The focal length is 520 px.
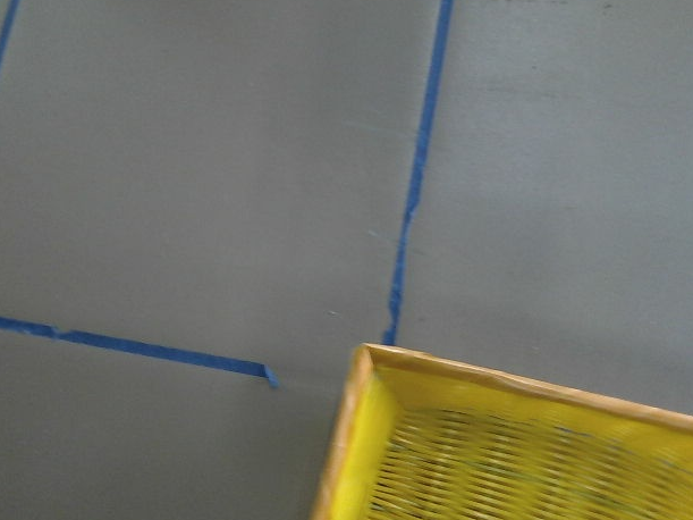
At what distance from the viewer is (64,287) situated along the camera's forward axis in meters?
0.438

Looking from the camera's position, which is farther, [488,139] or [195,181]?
[195,181]

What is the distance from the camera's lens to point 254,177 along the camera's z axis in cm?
43.2

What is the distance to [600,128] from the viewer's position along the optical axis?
1.316 ft

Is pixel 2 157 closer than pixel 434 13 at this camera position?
No

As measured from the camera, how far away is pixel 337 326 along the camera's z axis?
0.403 metres

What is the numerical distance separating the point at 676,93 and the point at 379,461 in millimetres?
353

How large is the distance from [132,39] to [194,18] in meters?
0.060

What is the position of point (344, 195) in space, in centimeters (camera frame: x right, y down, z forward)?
(-0.2, -5.1, 41.9)

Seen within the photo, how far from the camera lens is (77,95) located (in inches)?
18.33

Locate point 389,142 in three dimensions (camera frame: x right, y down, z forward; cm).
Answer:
(3.5, -9.5, 42.1)

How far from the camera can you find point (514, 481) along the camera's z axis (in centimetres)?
35.9

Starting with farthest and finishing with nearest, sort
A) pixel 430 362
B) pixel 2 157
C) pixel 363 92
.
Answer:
pixel 2 157
pixel 363 92
pixel 430 362

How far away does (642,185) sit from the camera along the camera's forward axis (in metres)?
0.391

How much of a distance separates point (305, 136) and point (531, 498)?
1.037 ft

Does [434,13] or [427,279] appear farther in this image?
[434,13]

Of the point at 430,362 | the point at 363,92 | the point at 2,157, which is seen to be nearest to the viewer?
the point at 430,362

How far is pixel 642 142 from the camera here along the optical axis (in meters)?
0.395

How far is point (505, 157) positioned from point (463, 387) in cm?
18.5

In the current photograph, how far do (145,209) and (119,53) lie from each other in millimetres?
149

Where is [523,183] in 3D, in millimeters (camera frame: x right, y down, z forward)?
(135, -59, 402)

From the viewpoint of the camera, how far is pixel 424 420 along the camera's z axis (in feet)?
1.217

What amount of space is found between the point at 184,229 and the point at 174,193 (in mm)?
33
